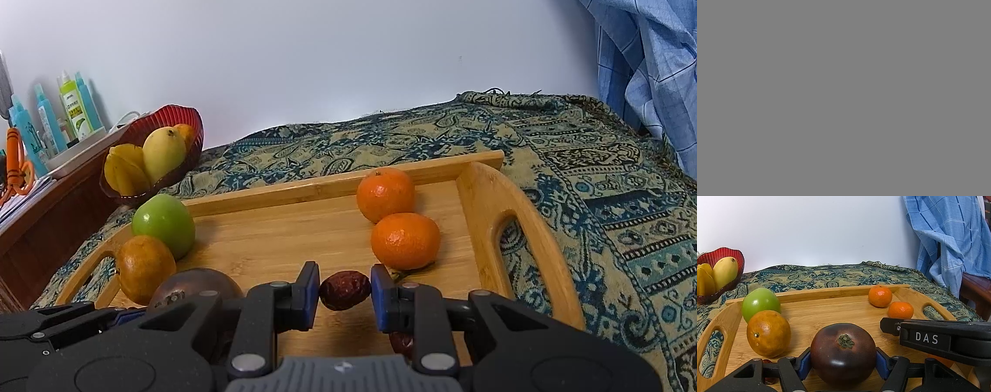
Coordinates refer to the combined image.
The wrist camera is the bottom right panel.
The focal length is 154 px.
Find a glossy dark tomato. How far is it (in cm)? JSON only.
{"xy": [843, 353], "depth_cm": 11.7}
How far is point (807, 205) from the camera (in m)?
0.47
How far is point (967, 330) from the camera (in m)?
0.06
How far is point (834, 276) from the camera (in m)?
0.41
